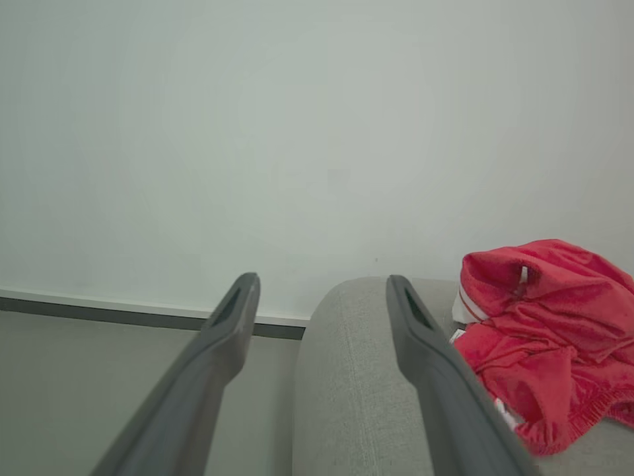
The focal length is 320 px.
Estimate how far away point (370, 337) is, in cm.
37.9
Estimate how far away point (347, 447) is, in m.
0.285
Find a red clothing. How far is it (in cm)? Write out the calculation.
Location: (557, 344)
Endpoints: (536, 241), (573, 441)
Size in the image = √((573 − 536)² + (441 − 241)²) = 203 px
Physical size ≈ 17.7 cm
Distance = focal length × physical size / size in the image = 320 × 17.7 / 203 = 27.9 cm
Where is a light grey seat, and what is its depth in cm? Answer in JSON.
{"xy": [358, 415], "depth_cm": 30.0}
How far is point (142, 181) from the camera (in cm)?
65.3
